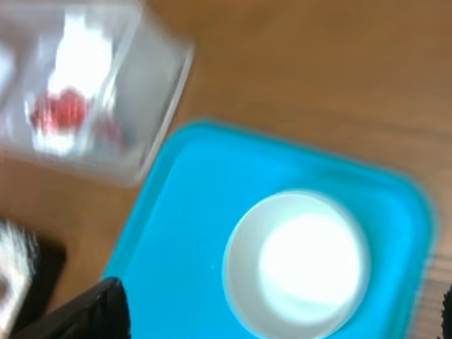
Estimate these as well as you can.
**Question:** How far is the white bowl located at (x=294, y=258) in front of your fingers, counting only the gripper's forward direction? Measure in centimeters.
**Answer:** approx. 23.5 cm

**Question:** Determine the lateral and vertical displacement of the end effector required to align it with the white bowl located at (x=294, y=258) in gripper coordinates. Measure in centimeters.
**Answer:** right 0.8 cm, then down 18.0 cm

